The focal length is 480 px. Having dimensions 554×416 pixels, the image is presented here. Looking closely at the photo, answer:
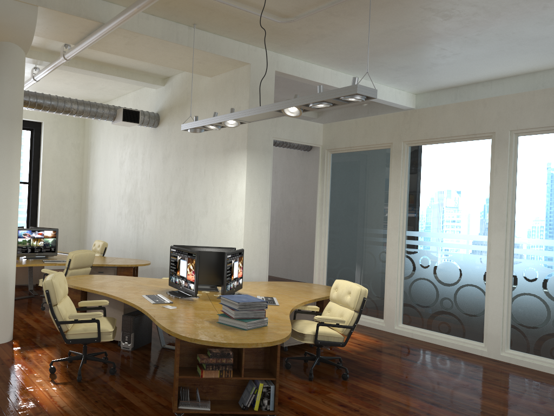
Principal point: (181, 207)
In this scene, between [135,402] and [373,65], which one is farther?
[373,65]

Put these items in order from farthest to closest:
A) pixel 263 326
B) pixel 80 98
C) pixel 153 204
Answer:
pixel 80 98
pixel 153 204
pixel 263 326

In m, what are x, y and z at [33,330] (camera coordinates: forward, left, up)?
(6.60, 2.04, -1.69)

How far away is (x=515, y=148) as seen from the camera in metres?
6.14

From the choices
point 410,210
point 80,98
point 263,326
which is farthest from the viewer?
point 80,98

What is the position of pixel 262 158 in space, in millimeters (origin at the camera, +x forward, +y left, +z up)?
(7877, -1338, 813)

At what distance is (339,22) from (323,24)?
22 centimetres

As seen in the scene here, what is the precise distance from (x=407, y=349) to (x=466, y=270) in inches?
53.9

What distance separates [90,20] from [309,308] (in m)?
4.52

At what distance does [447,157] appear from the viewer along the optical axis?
6.88 metres

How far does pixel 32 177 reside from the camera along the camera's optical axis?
42.2ft

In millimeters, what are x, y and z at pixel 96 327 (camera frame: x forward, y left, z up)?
(4835, 852, -1202)

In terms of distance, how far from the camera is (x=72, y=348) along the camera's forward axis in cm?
588

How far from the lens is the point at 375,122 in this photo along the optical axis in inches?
306

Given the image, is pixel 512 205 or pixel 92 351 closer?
pixel 92 351

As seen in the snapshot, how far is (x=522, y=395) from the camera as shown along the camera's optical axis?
4.92m

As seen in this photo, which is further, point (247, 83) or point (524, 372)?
point (247, 83)

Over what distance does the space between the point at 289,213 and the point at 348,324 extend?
27.1 ft

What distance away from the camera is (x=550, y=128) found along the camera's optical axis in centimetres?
580

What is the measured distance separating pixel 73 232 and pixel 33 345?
7.58 metres

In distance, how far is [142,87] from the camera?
10675 mm

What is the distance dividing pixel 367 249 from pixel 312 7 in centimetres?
393

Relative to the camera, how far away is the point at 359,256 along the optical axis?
802cm
